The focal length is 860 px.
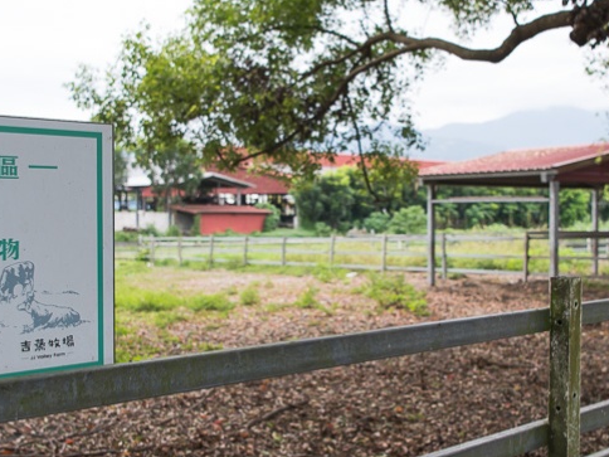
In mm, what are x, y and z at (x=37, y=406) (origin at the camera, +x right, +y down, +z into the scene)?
(-576, 383, 1878)

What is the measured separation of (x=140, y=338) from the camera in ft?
34.2

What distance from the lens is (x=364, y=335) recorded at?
8.15 feet

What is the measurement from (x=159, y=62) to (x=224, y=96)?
0.86 m

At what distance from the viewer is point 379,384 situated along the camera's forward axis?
26.1 ft

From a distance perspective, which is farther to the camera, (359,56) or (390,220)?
(390,220)

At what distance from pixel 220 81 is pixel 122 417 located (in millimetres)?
4755

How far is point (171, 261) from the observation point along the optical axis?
27.6 metres

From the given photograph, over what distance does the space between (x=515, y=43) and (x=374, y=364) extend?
12.9 ft

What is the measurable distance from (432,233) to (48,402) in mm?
18026

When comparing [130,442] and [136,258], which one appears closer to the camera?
[130,442]

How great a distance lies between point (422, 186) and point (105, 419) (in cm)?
1604

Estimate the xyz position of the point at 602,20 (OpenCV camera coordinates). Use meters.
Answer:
(2.70, -1.88, 7.77)

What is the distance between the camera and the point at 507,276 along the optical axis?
68.9 feet

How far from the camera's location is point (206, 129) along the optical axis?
1070 centimetres

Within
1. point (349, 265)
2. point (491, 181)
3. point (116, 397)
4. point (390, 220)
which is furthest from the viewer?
point (390, 220)

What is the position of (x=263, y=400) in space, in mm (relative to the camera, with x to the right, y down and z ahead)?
(-344, 1457, 7302)

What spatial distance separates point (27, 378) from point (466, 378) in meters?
6.77

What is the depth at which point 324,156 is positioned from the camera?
11.5 m

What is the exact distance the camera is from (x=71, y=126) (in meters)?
2.15

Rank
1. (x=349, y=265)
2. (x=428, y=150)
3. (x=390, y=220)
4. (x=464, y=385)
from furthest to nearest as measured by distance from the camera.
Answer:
(x=390, y=220), (x=349, y=265), (x=428, y=150), (x=464, y=385)

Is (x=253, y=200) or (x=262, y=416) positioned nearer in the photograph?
(x=262, y=416)

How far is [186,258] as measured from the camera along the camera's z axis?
2753cm
